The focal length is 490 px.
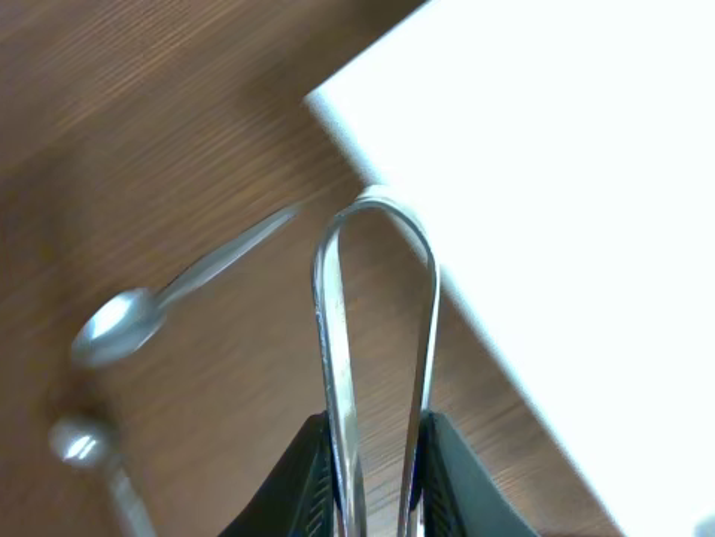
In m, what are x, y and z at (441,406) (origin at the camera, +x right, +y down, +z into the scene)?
(0.046, 0.075, 0.262)

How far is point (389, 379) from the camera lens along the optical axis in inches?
10.40

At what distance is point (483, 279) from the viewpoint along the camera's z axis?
0.817ft

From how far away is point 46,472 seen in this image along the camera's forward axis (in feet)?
0.980

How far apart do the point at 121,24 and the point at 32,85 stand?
0.060m

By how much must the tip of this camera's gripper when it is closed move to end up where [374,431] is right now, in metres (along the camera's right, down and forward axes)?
(0.006, 0.057, 0.174)

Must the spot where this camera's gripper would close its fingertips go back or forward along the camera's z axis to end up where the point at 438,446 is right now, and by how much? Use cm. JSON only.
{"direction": "back", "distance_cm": 1.9}

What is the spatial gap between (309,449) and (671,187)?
9.23 inches

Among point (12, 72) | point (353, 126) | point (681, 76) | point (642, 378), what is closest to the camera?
point (353, 126)

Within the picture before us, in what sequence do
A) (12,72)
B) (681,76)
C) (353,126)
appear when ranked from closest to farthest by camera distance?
(353,126), (681,76), (12,72)

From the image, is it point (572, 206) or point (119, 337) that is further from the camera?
point (119, 337)

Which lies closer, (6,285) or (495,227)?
(495,227)

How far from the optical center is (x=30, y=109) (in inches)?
10.50

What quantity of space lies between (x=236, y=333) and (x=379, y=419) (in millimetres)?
92

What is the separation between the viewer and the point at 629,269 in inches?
9.40

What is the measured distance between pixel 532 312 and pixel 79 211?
0.250 m

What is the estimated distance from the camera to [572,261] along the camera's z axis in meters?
0.242

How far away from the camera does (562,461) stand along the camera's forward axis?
0.258m

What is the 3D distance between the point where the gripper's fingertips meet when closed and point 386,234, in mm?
166

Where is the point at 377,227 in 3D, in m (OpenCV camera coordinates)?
(0.011, -0.021, 0.253)

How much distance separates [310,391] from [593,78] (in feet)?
0.714

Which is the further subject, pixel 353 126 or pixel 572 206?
pixel 572 206

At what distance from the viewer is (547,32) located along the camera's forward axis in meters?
0.226

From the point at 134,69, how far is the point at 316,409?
0.205m

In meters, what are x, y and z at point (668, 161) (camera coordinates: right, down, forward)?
(0.153, -0.052, 0.229)

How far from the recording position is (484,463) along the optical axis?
26.4 centimetres

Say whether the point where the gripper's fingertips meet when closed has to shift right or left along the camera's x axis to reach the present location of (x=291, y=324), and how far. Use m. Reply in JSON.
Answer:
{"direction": "left", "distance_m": 0.040}
